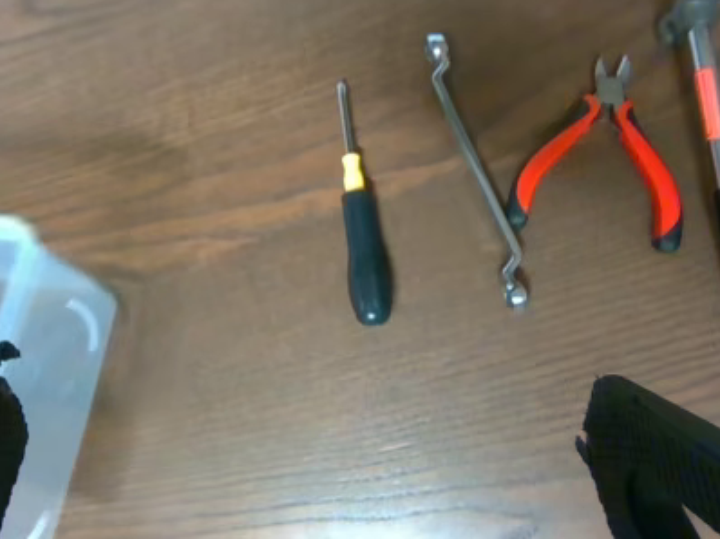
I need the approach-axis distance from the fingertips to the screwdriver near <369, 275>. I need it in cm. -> 20.6
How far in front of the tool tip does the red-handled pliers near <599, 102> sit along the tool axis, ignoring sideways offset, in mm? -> 235
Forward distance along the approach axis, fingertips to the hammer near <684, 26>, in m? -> 0.230
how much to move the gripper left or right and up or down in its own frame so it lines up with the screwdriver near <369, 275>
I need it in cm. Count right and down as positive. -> [3.8, 9.5]
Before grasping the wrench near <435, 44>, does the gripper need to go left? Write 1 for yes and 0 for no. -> 0
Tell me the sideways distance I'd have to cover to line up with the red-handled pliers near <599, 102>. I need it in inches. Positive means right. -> 6.2
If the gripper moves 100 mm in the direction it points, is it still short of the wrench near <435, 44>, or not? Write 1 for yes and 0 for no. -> 1
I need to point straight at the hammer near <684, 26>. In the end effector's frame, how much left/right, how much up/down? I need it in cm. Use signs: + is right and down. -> [19.0, -3.5]
